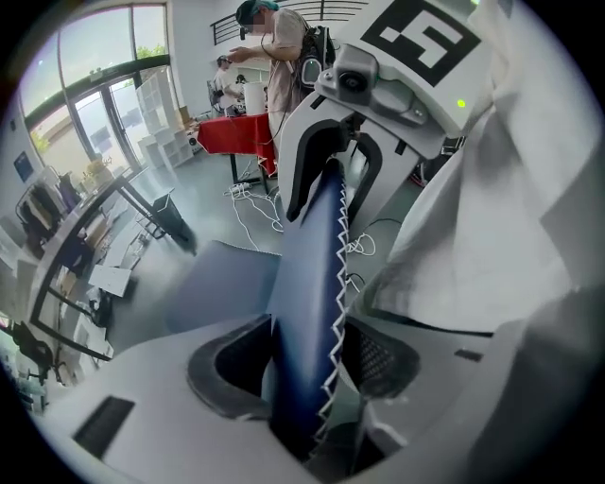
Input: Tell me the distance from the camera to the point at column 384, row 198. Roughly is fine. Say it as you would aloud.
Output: eleven centimetres
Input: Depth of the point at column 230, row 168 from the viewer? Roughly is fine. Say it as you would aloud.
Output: one hundred eighty-five centimetres
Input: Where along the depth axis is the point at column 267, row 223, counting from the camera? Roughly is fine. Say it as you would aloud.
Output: one hundred twenty-two centimetres
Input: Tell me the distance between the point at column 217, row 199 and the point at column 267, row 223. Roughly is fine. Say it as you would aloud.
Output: seventy-three centimetres
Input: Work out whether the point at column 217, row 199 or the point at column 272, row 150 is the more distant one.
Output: the point at column 217, row 199
